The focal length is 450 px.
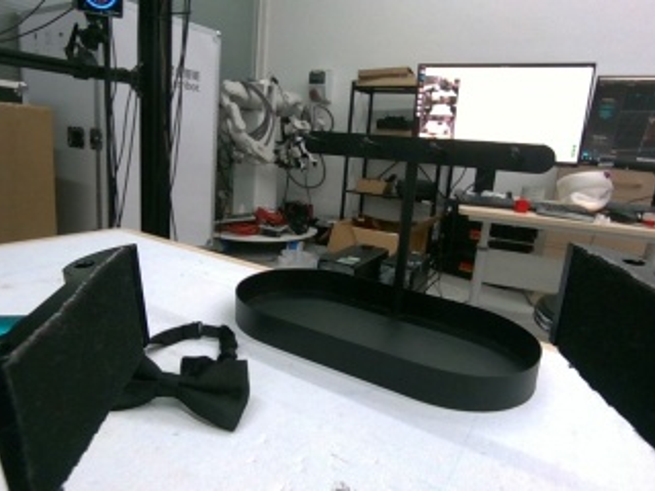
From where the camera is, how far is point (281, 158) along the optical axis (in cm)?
318.9

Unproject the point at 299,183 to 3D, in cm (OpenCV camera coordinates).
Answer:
(-23.3, -51.6, 367.7)

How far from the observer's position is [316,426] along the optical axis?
29.7cm

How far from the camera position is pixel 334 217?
11.839ft

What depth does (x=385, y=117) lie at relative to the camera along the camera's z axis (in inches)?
129.17

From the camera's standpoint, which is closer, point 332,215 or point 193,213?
point 193,213

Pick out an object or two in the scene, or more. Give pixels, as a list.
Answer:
- bow tie [193,379]
- tray [389,342]

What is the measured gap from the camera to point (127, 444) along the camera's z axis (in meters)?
0.261

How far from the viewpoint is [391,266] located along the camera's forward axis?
73.79 inches

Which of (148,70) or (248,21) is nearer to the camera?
(148,70)

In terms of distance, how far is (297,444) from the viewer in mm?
277

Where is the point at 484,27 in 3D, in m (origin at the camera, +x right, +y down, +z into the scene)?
(0.985, -1.379, 2.858)

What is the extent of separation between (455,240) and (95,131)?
214.4cm

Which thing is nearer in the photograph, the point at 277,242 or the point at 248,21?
the point at 277,242

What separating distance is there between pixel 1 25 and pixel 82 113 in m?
0.855

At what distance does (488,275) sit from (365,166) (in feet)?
6.155

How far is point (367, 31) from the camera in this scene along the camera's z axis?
3217 mm

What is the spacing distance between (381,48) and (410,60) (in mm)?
240
